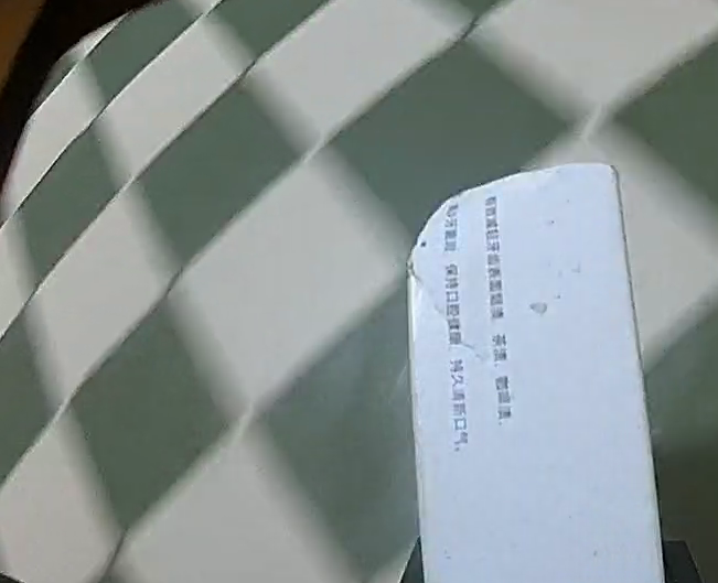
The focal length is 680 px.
[INFO] larger camera distance the surface at (x=377, y=313) or the long white box at (x=540, y=475): The surface at (x=377, y=313)
[INFO] distance from camera to the surface at (x=120, y=187): 32.7cm
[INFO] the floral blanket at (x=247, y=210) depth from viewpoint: No floral blanket in view
